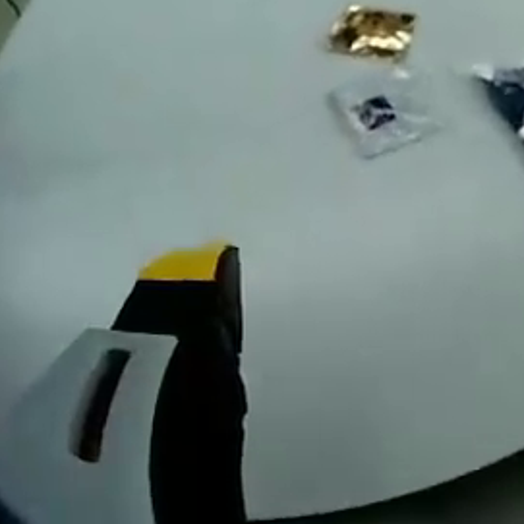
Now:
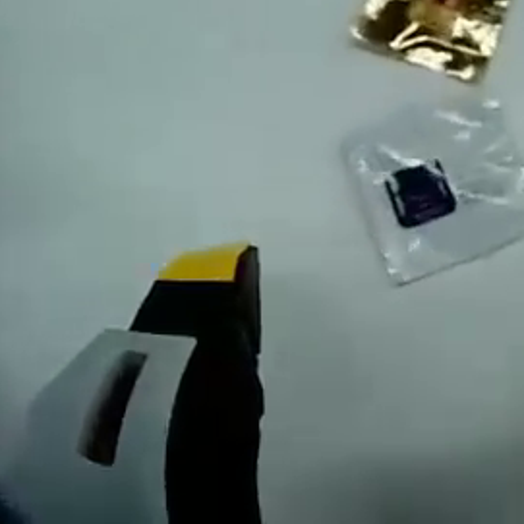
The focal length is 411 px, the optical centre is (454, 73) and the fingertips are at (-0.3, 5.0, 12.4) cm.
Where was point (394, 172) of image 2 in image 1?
[364, 100]
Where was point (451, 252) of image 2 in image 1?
[401, 137]
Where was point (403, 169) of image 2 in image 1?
[369, 99]
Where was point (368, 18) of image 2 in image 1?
[333, 35]
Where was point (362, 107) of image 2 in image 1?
[336, 78]
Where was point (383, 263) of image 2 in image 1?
[359, 148]
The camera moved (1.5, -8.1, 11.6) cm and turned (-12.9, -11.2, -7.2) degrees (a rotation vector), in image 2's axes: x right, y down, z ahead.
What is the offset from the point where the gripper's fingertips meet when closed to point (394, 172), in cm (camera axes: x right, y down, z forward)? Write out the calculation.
Match in image 1: (364, 100)
Lens distortion: small
With the camera's turn undone = (364, 100) rotated by (12.9, 11.2, 7.2) degrees = (448, 1)
Disparity in y = 1 - 172 = -171 px
Pixels from centre = 1 - 73 = -72 px
Depth = (focal length * move down - pixels from centre * move ahead) / disparity = (411 * (-8.1) - (-72) * 11.6) / (-171) = (-3329.1 - (-835.2)) / (-171) = -2493.9 / (-171) = 14.6 cm
Right of the camera = (x - centre x) * depth / focal length = (394 - 454) * 14.6 / 411 = -2.1 cm
Down from the camera = (y - centre y) * depth / focal length = (172 - 73) * 14.6 / 411 = 3.5 cm
From the fingertips = (right, down, depth) - fingertips = (-2.1, 3.5, 14.6) - (-0.3, 5.0, 12.4) = (-1.8, -1.5, 2.2) cm
Between the fingers? no
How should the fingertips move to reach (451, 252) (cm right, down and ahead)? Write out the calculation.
Match in image 1: (401, 137)
Lens distortion: noticeable, but triangulation still works here
With the camera's turn undone = (401, 137) rotated by (12.9, 11.2, 7.2) degrees = (480, 42)
Disparity in y = 42 - 252 = -210 px
Pixels from centre = 42 - 73 = -31 px
Depth = (focal length * move down - pixels from centre * move ahead) / disparity = (411 * (-8.1) - (-31) * 11.6) / (-210) = (-3329.1 - (-359.6)) / (-210) = -2969.5 / (-210) = 14.1 cm
Right of the camera ~ -0.1 cm
Down from the camera ~ 6.6 cm
From the fingertips = (right, down, depth) - fingertips = (-0.1, 6.6, 14.1) - (-0.3, 5.0, 12.4) = (0.2, 1.6, 1.7) cm
Between the fingers? no
